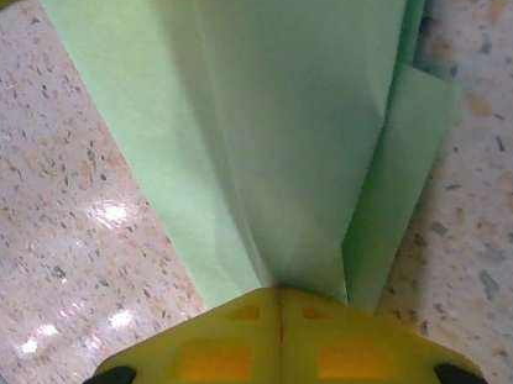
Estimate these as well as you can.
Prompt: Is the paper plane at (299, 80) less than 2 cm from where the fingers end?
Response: No.

